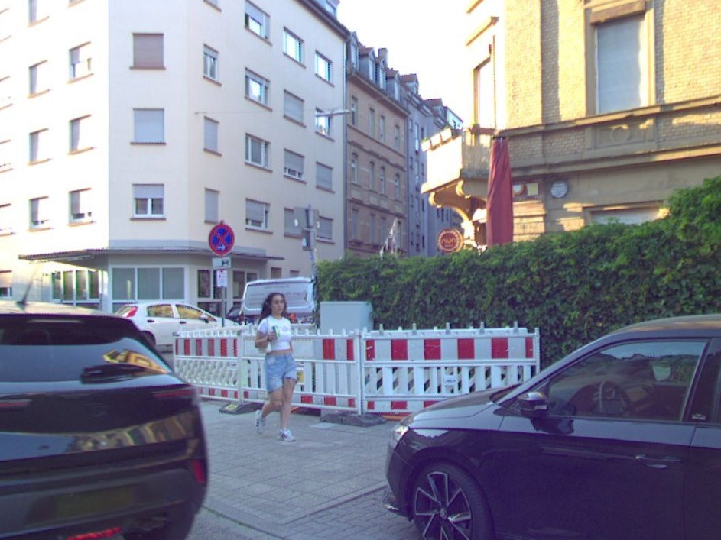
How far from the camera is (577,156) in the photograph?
16.2 metres

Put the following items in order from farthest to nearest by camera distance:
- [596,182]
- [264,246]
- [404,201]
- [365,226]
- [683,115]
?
[404,201], [365,226], [264,246], [596,182], [683,115]

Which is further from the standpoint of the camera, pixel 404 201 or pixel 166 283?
pixel 404 201

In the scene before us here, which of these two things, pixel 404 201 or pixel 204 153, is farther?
pixel 404 201

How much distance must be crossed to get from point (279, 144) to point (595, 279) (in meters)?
28.9

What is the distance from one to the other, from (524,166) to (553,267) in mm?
8391

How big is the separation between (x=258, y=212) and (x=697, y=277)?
27.8 meters

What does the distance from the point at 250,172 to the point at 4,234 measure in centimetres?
1147

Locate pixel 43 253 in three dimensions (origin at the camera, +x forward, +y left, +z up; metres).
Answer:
(31.70, 13.04, 0.63)

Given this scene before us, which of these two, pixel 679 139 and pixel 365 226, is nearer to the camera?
pixel 679 139

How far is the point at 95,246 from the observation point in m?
29.0

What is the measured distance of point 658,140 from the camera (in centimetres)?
1508

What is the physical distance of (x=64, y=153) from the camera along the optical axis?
101 feet

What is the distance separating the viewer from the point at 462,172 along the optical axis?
55.9 ft

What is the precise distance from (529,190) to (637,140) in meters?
2.50

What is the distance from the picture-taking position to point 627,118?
15.5 m

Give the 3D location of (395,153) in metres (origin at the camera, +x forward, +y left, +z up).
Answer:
(52.34, -2.41, 7.76)

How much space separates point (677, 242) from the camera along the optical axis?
26.0 ft

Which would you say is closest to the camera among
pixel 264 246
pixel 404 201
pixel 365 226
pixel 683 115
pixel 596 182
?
pixel 683 115

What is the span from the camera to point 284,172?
36.6m

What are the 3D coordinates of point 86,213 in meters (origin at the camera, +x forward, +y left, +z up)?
(29.81, 10.65, 2.11)

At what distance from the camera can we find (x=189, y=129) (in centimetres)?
2912

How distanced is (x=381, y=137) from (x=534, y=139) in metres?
34.2
